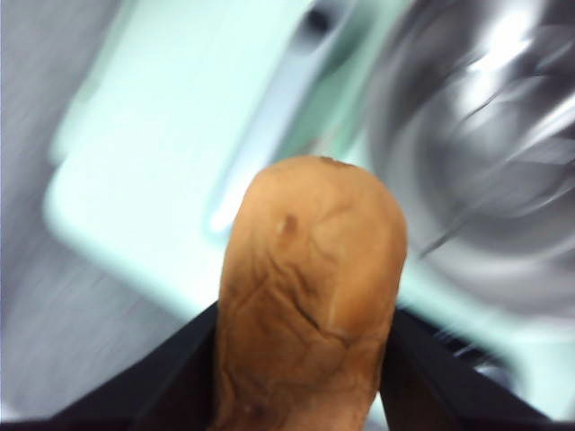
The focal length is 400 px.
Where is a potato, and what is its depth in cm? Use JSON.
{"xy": [314, 259], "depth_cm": 9.2}
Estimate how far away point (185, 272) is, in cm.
24.9
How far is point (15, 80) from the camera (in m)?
0.396
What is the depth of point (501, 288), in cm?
22.6
